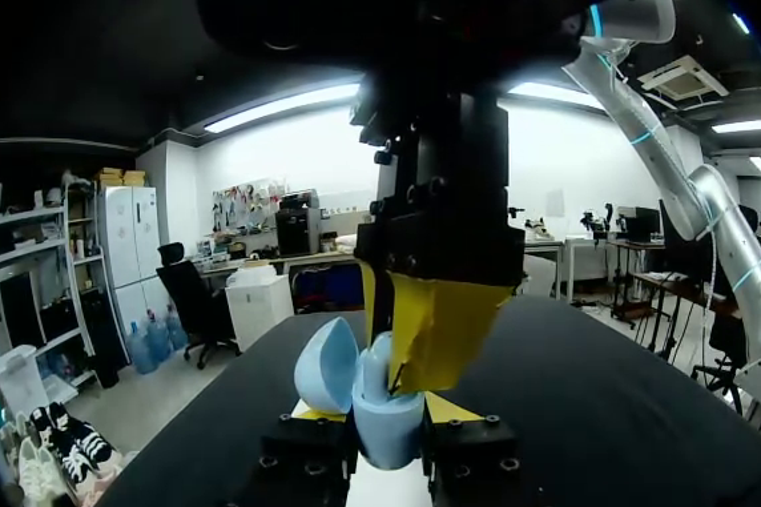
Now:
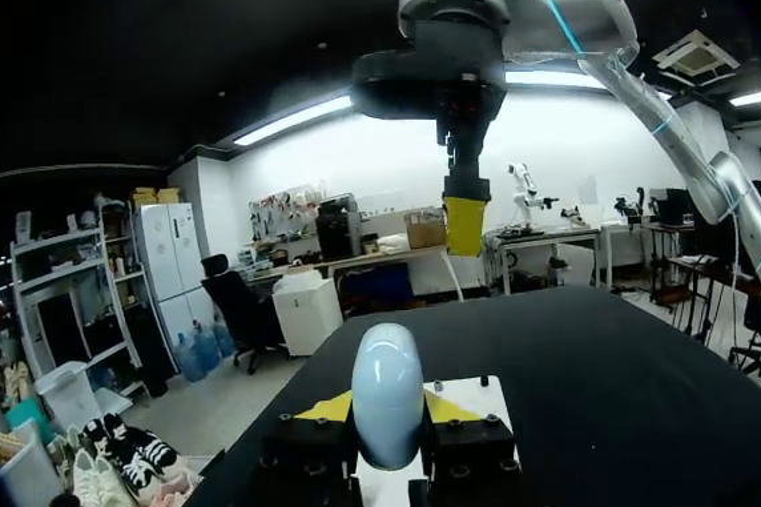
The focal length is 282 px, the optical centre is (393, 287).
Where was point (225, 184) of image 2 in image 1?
[191, 171]
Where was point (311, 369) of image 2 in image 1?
[238, 368]
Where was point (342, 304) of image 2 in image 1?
[295, 302]
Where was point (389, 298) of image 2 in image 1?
[341, 299]
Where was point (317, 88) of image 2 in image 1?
[292, 80]
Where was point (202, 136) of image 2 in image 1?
[174, 120]
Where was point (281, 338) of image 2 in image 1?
[232, 334]
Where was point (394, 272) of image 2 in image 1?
[348, 272]
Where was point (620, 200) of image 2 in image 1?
[587, 214]
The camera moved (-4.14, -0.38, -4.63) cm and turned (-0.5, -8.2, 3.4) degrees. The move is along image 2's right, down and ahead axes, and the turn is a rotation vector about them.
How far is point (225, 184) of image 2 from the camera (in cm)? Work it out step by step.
In image 1: (191, 171)
Lens distortion: too large to triangulate
Depth by eye: about 330.9 cm
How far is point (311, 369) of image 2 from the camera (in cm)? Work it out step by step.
In image 1: (238, 368)
Lens distortion: too large to triangulate
Depth by eye: about 48.9 cm
